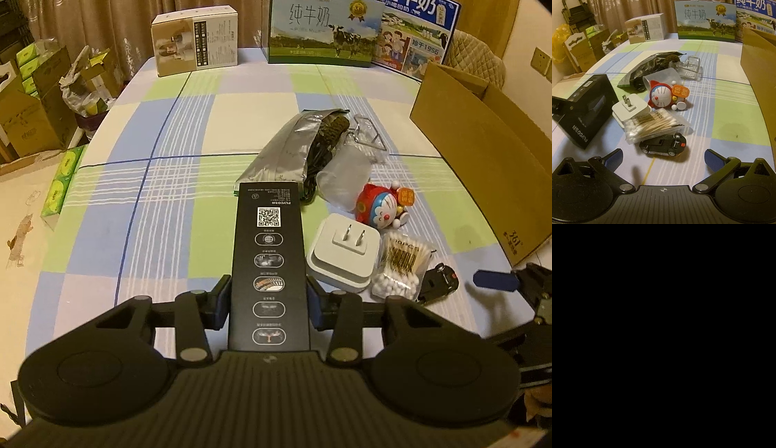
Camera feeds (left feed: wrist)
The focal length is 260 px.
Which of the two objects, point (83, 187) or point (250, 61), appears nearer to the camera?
point (83, 187)

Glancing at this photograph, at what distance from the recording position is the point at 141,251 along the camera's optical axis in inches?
9.34

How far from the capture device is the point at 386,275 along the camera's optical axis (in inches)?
7.84

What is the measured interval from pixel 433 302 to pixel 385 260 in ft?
0.269

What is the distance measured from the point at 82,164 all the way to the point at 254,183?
305 mm

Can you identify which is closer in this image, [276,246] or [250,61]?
[276,246]

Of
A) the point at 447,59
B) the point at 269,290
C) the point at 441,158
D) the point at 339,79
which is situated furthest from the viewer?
the point at 447,59

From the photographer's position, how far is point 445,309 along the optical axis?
0.209 m

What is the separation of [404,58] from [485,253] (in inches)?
21.82

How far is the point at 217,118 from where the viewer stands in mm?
375

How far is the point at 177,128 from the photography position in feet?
1.173

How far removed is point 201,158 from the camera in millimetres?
320

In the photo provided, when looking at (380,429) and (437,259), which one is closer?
(380,429)

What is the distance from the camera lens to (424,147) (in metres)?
0.367

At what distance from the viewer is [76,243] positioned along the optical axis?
234 mm

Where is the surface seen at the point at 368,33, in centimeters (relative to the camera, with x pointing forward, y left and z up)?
(46.9, -23.5, 44.6)

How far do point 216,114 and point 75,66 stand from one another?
86.4 cm

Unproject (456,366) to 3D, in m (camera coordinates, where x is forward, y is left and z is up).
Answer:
(0.045, -0.048, -0.038)

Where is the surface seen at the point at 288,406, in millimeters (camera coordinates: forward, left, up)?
(44, -4, -39)

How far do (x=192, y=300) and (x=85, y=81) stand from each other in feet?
3.612

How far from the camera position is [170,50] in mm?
422

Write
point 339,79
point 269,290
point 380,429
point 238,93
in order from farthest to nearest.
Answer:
1. point 339,79
2. point 238,93
3. point 269,290
4. point 380,429

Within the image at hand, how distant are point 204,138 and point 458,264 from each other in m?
0.369
